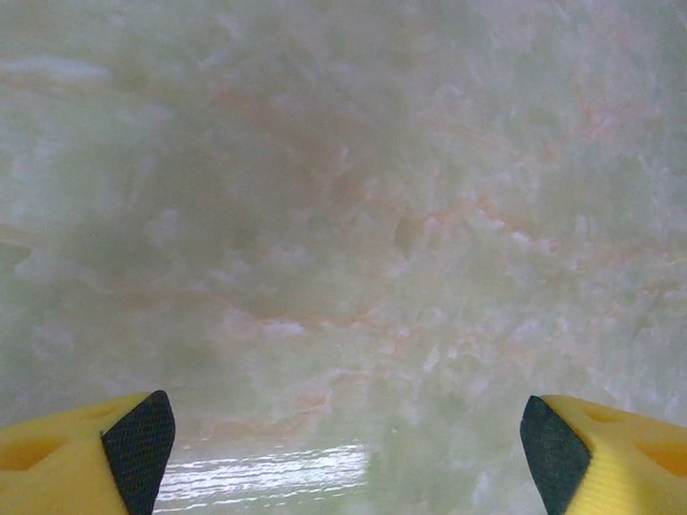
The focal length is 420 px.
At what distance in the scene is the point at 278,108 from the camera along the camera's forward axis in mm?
177

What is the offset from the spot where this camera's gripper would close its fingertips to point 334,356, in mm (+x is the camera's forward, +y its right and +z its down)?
(95, -5, 15)

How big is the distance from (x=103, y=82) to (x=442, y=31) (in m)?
0.163

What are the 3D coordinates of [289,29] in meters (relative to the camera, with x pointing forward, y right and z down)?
(0.178, -0.023, -0.097)

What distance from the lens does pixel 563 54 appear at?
0.264 metres

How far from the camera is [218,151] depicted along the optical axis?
16.5cm

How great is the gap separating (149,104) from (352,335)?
126 millimetres

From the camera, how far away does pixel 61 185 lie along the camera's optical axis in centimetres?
14.2

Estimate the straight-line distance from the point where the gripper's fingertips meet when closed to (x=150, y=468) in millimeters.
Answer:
44

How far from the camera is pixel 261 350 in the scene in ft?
0.573

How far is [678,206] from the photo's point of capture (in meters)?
0.334

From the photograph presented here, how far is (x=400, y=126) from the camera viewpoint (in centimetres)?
20.6

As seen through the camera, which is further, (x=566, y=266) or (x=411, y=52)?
(x=566, y=266)

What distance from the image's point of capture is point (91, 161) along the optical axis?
14.6 centimetres

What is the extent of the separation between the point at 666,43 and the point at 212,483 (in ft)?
1.383

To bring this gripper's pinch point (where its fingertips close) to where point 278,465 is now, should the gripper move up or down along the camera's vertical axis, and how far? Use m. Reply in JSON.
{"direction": "down", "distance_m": 0.059}

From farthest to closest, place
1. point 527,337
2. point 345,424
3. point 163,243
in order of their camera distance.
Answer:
point 527,337
point 345,424
point 163,243

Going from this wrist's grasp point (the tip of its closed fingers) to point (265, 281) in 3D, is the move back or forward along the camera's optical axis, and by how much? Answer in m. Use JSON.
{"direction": "forward", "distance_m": 0.080}

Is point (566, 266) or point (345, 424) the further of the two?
point (566, 266)

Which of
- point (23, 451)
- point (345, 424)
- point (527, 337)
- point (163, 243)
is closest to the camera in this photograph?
point (23, 451)

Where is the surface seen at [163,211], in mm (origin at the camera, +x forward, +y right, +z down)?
(157, -67, -17)

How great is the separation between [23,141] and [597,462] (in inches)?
6.96

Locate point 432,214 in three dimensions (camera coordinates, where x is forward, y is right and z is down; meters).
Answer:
(0.216, 0.045, -0.022)

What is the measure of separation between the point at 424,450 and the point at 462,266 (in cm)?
9.7

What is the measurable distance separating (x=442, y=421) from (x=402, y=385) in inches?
1.38

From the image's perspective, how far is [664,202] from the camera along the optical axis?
0.324m

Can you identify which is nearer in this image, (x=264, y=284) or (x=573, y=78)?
(x=264, y=284)
